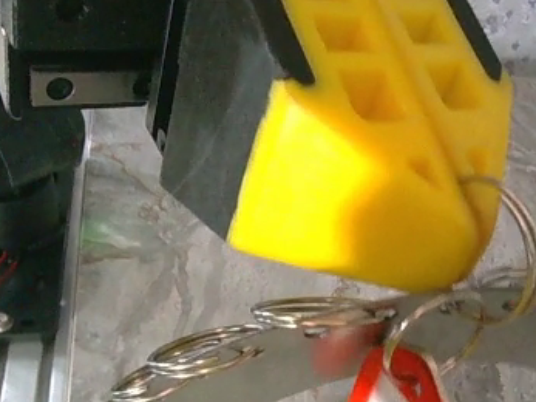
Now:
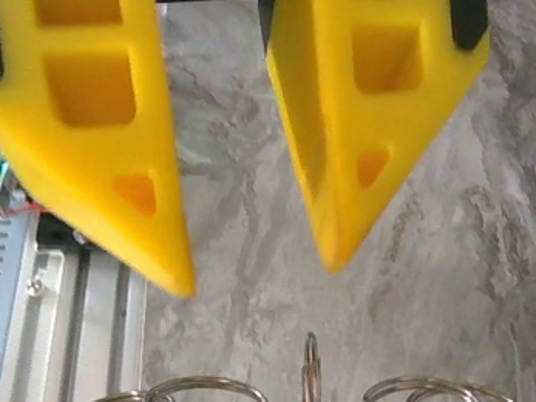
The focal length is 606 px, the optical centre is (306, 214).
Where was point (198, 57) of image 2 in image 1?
[126, 146]
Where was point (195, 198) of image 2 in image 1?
[124, 281]
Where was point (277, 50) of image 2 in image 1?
moved
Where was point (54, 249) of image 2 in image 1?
out of view
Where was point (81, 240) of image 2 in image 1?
out of view
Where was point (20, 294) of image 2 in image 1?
out of view
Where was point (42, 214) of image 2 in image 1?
out of view
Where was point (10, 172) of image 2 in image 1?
out of view
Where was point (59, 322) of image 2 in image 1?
out of view
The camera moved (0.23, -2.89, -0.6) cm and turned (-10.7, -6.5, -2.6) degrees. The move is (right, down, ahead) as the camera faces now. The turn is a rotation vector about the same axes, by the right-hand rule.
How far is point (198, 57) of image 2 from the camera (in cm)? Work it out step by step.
Same point in image 1: (126, 146)
Lens distortion: small
Without the rotation = (126, 146) rotated by (10.7, 6.5, 2.6) degrees = (199, 24)
Parallax in y = 24 - 57 = -33 px
Pixels from centre = 24 - 214 = -190 px
Depth = (focal length · move down - pixels from centre · move ahead) / parallax = (606 · (-2.89) - (-190) · (-0.6)) / (-33) = (-1751.34 - 114) / (-33) = -1865.34 / (-33) = 56.5 cm
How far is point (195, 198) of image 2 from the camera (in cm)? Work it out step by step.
Same point in image 1: (124, 281)
Lens distortion: small
Without the rotation = (124, 281) rotated by (10.7, 6.5, 2.6) degrees = (197, 161)
Parallax in y = 161 - 198 = -37 px
Pixels from centre = 161 - 214 = -53 px
Depth = (focal length · move down - pixels from centre · move ahead) / parallax = (606 · (-2.89) - (-53) · (-0.6)) / (-37) = (-1751.34 - 31.8) / (-37) = -1783.14 / (-37) = 48.2 cm
